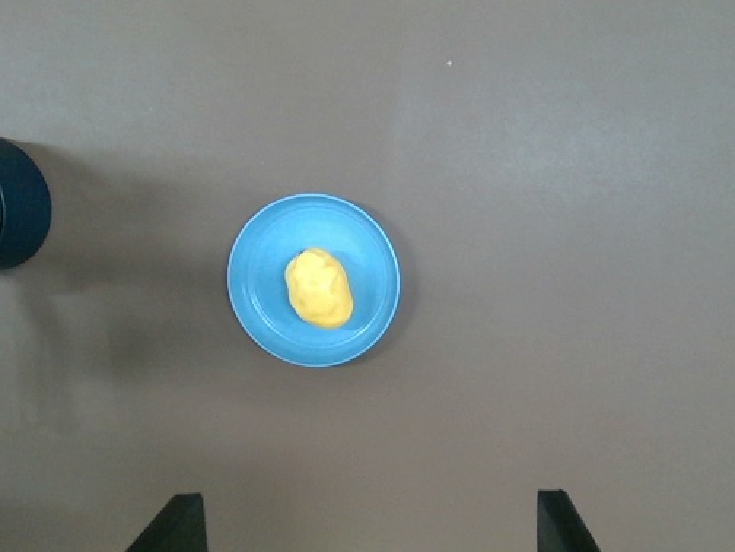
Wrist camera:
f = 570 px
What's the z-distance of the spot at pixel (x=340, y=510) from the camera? 28 inches
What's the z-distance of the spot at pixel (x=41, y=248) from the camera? 28 inches
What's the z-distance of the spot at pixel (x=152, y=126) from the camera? 27 inches
